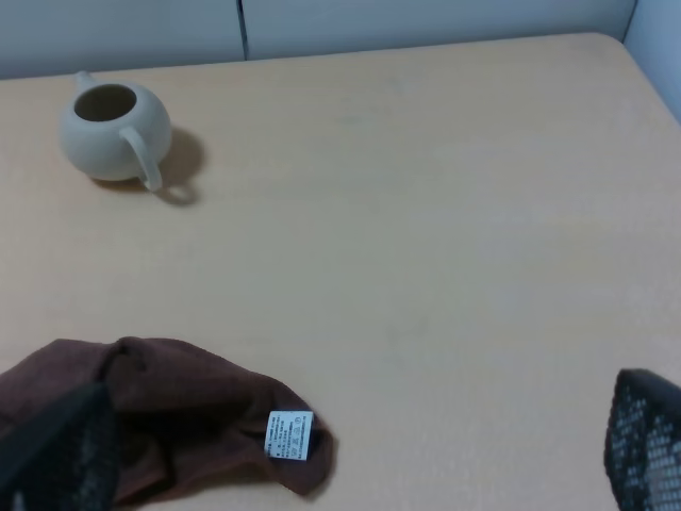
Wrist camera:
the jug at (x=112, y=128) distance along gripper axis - 15.8 inches.
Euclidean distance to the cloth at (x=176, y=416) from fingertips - 10.9 inches.
